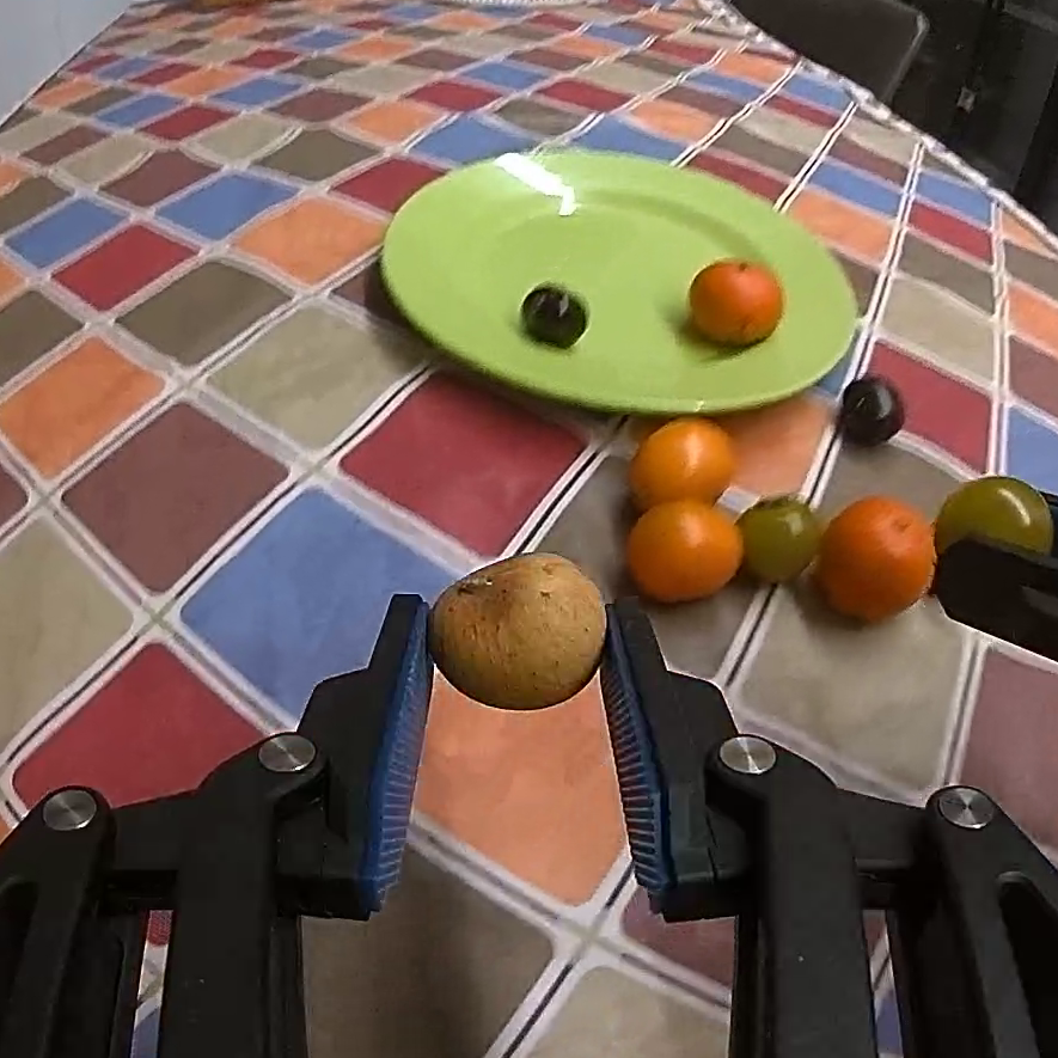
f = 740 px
Input: If you cut the picture in two and binned the half without the green tomato at pixel x=778, y=527, which half, right or left, did you bin?
Output: left
Input: If you stuck a marker halfway between the green tomato at pixel x=778, y=527 and the brown round fruit at pixel x=520, y=630, which side of the marker would the brown round fruit at pixel x=520, y=630 be on, left or right?
Output: left
